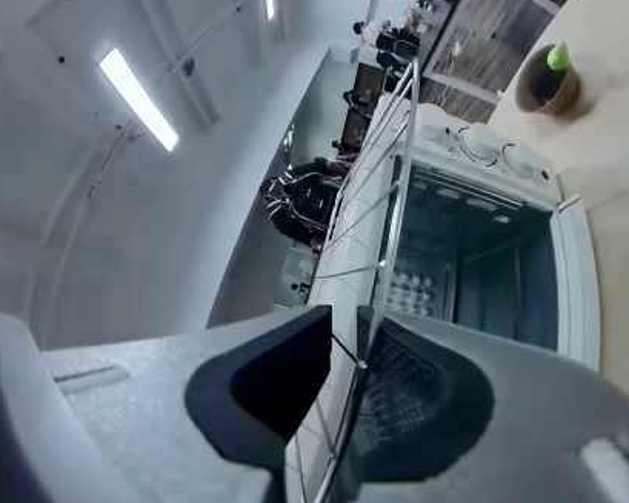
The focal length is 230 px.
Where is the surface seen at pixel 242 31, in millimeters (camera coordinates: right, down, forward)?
(-1401, -3651, 2824)

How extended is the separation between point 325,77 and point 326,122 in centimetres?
112.4

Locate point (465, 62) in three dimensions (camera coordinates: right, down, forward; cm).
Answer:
(174.0, -212.3, 175.8)

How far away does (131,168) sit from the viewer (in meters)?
2.506

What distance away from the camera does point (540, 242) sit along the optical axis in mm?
211

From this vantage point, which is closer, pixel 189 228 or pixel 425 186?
pixel 425 186

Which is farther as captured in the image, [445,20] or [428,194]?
[445,20]

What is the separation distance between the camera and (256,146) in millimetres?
3460

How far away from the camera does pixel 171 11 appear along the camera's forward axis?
1.509 m

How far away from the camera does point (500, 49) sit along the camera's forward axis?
3.728 ft

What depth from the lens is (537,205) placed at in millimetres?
195

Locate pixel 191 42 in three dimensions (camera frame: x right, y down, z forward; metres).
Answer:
(-1.770, -2.632, 2.146)

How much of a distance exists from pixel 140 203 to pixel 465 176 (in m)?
3.804

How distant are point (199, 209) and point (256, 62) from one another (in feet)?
10.037

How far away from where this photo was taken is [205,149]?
130.76 inches

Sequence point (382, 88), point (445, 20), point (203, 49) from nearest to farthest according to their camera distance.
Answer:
point (445, 20) < point (203, 49) < point (382, 88)

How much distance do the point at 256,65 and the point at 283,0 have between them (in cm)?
139.3

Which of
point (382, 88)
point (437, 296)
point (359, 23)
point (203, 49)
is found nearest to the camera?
point (437, 296)

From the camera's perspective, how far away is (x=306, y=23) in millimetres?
3299

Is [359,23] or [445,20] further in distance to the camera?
[359,23]

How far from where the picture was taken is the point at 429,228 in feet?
1.081

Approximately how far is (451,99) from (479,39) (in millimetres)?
832

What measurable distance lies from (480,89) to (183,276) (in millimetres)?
3827
